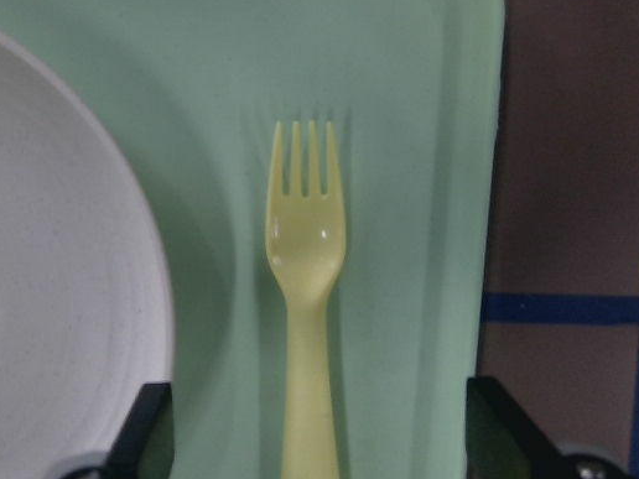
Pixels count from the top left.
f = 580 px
**Would the hand remain short of the plate near (x=27, y=329) following a 0.05 m forward move along its axis? Answer yes or no.**
no

**How far should the end effector advance along its axis to be level with the fork? (Unit: metres) Leave out the unit.**
0.031

**sideways + vertical offset from gripper axis to the fork
(Unit: metres) Leave out the unit. Positive means right and up.**
(-0.002, 0.046)

**left or right of the gripper, the plate near (x=27, y=329)?**
left

